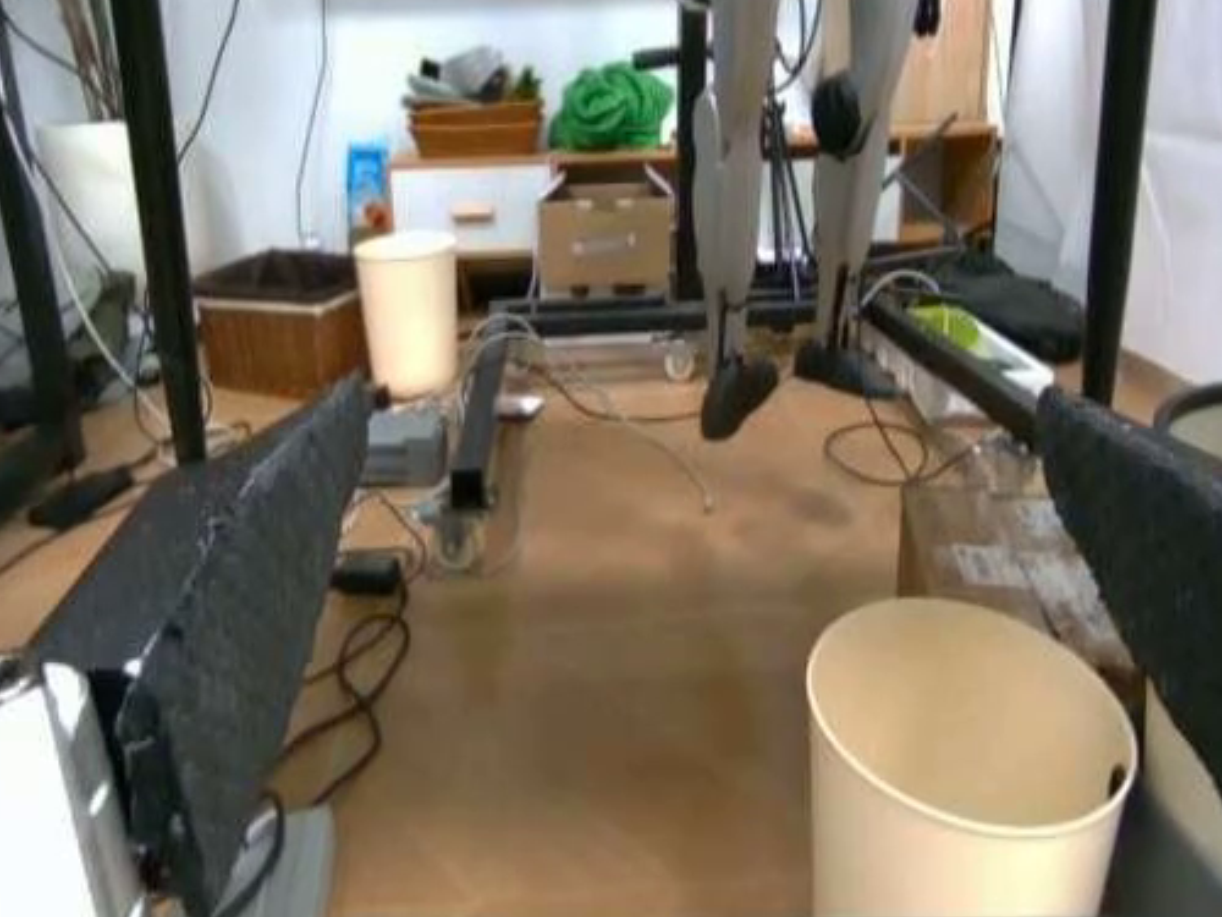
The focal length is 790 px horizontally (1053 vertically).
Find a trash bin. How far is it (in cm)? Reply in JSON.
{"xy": [971, 744], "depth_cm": 69.6}
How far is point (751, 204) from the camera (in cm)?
116.9
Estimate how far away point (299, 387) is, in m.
1.927
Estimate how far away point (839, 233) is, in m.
1.294
